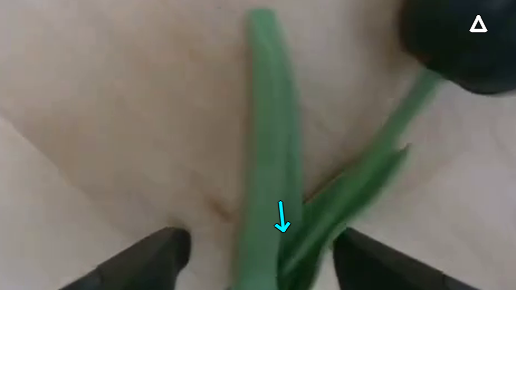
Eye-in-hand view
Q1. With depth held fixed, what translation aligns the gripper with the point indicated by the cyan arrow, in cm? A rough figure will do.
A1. Shift it 1 cm right and 1 cm up.

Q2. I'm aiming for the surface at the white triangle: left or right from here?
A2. I'm going with right.

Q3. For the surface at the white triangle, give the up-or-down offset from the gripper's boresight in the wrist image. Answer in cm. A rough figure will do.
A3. Shift 6 cm up to line up.

